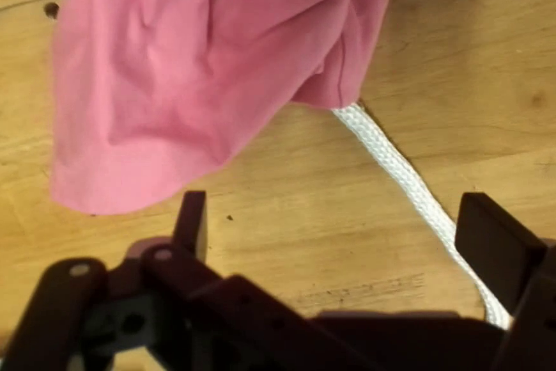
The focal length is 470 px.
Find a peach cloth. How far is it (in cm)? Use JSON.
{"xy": [225, 2], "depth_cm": 23.0}
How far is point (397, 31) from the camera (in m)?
0.26
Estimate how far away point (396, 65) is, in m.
0.27
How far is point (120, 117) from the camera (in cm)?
23.6
